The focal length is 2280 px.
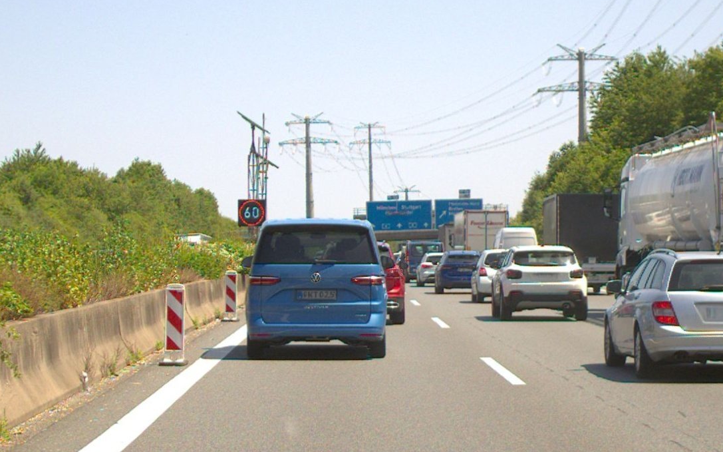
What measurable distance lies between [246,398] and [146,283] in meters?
8.89

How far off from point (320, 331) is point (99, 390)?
696cm

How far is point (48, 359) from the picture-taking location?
820 inches

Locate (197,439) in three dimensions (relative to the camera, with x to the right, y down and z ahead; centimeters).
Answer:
(-127, 165, 1771)

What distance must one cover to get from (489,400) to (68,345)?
4156mm

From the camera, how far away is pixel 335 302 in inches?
1173

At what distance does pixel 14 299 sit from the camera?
66.0 feet

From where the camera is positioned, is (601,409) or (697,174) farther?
(697,174)

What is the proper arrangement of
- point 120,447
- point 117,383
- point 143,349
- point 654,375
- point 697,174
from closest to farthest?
point 120,447
point 117,383
point 654,375
point 143,349
point 697,174

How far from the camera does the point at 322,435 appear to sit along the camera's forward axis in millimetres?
18128

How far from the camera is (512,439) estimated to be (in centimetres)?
1787

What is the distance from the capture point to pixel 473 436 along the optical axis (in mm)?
18089

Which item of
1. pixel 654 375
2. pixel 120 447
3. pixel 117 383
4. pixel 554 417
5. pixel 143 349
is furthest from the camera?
pixel 143 349

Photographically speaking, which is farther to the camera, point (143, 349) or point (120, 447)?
point (143, 349)

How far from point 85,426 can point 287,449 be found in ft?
8.44

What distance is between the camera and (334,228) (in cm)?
3000

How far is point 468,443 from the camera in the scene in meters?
17.4

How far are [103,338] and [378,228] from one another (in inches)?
232

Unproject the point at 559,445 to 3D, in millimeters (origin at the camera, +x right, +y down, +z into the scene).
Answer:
(1502, 1649, 17302)

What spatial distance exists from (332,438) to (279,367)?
10074 mm

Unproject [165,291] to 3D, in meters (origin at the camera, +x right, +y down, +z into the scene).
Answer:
(-2.90, 0.96, 33.69)

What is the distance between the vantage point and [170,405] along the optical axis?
2139cm

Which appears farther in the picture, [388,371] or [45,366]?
[388,371]
